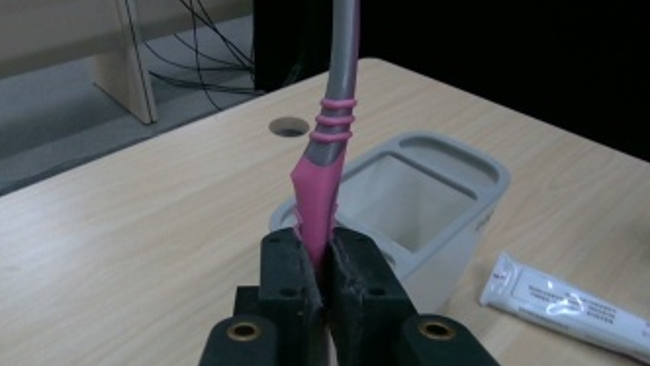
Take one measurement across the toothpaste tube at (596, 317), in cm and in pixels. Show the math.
Actual span ≈ 3.0 cm
Edges: (586, 340), (604, 301)
Apparent span = √((604 − 586)² + (340 − 301)²) = 43 px
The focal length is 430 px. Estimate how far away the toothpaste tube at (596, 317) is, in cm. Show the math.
Distance from the camera = focal length × actual span ÷ apparent span = 430 × 3.0 ÷ 43 = 30.0 cm
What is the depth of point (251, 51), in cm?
192.5
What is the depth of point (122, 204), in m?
0.407
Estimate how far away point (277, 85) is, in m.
1.779
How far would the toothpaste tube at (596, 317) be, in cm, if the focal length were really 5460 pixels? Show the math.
Distance from the camera = focal length × actual span ÷ apparent span = 5460 × 3.0 ÷ 43 = 380.9 cm
